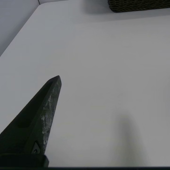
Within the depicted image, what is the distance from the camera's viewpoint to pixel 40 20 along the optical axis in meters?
0.461

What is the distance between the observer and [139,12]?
0.397 meters

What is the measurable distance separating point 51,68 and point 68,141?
0.488ft

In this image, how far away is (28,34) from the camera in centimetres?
40.6

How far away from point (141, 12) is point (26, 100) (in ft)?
1.185

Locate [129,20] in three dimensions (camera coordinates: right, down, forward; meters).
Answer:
(0.113, -0.164, 0.375)

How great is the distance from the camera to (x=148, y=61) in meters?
0.254

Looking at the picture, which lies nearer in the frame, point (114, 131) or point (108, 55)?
point (114, 131)

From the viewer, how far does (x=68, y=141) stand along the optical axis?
18.3cm

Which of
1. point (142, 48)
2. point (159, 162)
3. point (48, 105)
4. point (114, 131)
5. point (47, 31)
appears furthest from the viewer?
point (47, 31)

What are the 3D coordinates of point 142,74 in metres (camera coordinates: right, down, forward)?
(0.093, -0.017, 0.236)

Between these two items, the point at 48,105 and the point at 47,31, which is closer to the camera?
the point at 48,105

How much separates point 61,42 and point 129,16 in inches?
7.59

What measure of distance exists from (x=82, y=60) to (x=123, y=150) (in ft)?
0.598

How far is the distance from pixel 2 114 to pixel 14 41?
0.725ft

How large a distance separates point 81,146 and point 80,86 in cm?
9.7

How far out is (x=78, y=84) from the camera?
248mm

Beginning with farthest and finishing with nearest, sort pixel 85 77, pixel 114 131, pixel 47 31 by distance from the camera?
pixel 47 31 > pixel 85 77 > pixel 114 131

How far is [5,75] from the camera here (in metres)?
0.300

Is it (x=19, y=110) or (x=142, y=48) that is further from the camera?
(x=142, y=48)

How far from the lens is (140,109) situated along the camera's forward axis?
193 mm

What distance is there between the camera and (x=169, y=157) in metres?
0.146

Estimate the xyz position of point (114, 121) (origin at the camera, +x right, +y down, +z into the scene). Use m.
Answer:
(0.038, 0.046, 0.188)
